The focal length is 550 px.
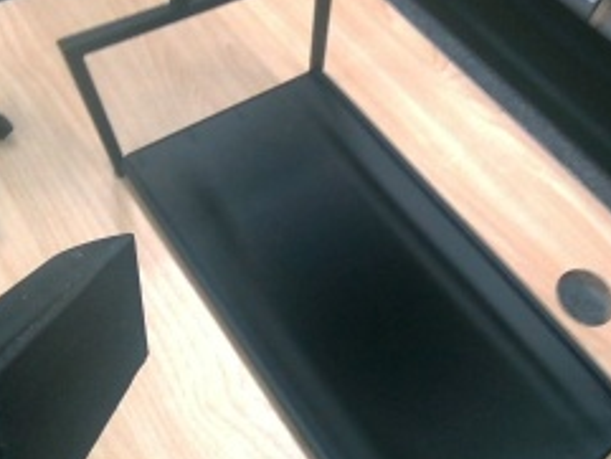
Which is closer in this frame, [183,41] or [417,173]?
[417,173]

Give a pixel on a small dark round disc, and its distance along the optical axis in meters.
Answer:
(586,295), 0.422 meters

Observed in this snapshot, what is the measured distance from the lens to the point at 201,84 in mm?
495

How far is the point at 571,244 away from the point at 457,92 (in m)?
0.177

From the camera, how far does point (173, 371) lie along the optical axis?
0.370 metres

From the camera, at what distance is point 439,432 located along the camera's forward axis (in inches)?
13.98

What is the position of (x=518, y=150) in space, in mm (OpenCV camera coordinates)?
(193, -71, 483)

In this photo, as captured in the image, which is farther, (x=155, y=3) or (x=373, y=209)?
(x=155, y=3)

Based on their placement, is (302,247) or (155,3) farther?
(155,3)

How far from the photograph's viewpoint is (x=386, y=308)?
39.5 centimetres

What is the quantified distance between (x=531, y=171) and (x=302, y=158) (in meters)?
0.203

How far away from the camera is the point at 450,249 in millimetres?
420

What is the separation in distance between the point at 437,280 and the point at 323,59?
8.59 inches

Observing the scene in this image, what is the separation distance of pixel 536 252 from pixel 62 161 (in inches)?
15.26

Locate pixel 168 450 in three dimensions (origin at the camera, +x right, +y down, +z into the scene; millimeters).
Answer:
(-83, 135, 345)

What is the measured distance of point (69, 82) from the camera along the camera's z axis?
19.23 inches

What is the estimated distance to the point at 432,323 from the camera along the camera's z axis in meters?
0.391

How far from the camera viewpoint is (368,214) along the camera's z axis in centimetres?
43.2
